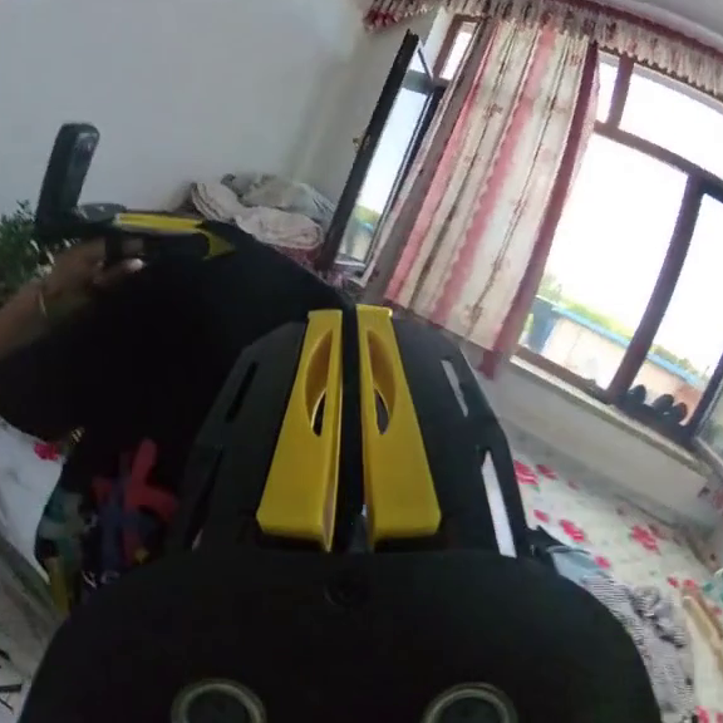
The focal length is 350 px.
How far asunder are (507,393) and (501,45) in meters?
2.205

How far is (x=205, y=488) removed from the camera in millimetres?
67

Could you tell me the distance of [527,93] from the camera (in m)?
1.578

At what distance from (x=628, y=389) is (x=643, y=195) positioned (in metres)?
1.167

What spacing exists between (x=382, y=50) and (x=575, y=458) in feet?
9.753

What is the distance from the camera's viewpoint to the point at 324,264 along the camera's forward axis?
2.010m

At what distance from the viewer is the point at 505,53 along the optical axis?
1560 mm

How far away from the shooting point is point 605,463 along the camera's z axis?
1781mm

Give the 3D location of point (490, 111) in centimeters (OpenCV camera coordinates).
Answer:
(82.0, -148.6, 171.2)

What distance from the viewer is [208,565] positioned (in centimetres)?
5.0

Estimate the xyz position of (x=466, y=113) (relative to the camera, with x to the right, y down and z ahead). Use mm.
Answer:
(686, -1512, 1787)

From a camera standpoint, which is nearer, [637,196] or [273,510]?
[273,510]

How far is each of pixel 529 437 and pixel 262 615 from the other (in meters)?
2.226

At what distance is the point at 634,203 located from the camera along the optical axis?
1.605 m

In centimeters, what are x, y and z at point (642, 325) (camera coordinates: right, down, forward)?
(167.0, -15.6, 170.9)

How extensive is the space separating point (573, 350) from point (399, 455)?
225.0 cm

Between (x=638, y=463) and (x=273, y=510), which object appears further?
(x=638, y=463)

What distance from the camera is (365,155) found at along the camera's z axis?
1783 mm

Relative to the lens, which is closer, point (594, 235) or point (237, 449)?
point (237, 449)

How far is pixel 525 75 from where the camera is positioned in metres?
1.547

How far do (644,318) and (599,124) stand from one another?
4.004 feet
